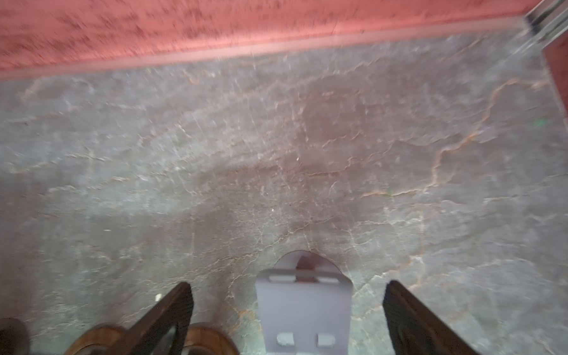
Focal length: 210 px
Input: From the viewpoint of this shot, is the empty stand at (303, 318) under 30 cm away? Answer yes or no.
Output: yes
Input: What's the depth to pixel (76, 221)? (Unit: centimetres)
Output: 26 cm
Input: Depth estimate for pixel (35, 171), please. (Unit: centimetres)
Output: 28 cm
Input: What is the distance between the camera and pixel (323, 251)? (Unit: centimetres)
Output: 23 cm
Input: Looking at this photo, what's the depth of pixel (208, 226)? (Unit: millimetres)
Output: 244 mm
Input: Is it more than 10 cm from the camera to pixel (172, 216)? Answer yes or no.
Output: yes
